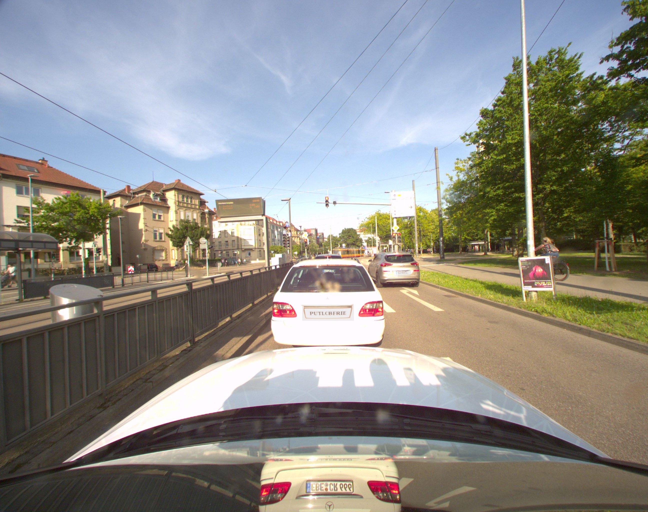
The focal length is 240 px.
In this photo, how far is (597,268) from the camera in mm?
12265

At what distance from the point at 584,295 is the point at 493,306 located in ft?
6.99

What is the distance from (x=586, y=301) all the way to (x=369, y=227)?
63.3 metres

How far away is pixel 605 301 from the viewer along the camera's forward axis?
5638 millimetres

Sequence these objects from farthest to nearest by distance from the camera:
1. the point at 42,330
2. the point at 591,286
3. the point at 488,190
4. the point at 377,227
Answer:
the point at 377,227
the point at 488,190
the point at 591,286
the point at 42,330

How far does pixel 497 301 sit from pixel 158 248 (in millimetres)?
53965

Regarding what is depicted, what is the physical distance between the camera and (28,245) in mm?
9825

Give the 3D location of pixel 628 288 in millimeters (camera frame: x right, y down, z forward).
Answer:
(8606, 952, 6964)

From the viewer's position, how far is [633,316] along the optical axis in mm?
4516

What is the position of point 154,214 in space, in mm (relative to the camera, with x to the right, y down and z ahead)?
(-33001, -7400, 45933)

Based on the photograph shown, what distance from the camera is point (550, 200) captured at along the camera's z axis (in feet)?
47.3

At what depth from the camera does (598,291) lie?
6.93 m

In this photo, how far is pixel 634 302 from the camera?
5.42 metres

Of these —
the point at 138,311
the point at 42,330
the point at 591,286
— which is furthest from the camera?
the point at 591,286

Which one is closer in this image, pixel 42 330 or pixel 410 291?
pixel 42 330

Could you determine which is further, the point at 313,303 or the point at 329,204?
the point at 329,204

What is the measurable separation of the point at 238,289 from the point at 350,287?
320 cm

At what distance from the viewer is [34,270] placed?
28274 millimetres

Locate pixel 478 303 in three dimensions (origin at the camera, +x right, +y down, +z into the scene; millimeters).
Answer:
(4497, 1455, 7290)

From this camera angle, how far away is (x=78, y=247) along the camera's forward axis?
95.7 feet

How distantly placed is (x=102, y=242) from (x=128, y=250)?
31.3 feet

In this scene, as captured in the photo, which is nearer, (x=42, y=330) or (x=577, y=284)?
(x=42, y=330)

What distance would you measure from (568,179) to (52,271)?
164 ft
